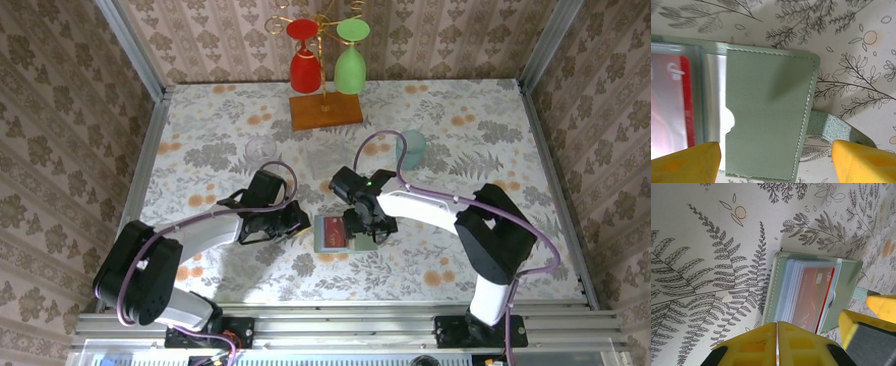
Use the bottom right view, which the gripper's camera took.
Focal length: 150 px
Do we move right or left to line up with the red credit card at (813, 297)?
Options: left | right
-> right
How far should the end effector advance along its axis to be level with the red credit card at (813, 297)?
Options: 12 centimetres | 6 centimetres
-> 6 centimetres
